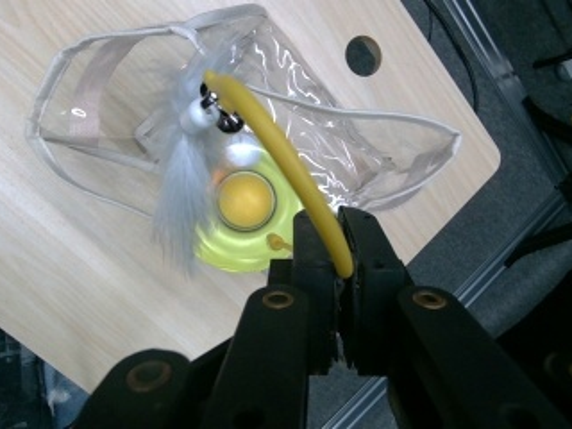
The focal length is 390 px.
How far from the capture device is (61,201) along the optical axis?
16.51 inches

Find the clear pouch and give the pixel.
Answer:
(277, 99)

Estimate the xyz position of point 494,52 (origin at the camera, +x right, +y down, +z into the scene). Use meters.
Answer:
(0.684, -0.531, 1.245)

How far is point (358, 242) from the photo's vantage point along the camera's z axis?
0.09m

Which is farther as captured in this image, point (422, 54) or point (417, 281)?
point (417, 281)

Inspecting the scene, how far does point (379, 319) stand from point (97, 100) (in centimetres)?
36.1

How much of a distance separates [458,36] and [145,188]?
1.17 meters

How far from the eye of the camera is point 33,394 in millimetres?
439

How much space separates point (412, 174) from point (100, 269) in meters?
0.34

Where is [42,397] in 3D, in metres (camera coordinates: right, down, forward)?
(-0.275, 0.207, 0.444)

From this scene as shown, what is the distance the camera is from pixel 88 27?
406 millimetres

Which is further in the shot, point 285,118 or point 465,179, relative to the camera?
point 465,179

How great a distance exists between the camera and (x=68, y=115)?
343 mm

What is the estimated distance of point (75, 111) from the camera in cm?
34.5

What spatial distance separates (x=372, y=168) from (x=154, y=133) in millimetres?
267

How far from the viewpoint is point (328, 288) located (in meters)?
0.08

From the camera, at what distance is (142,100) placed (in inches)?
16.72

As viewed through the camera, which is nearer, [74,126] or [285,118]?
[74,126]
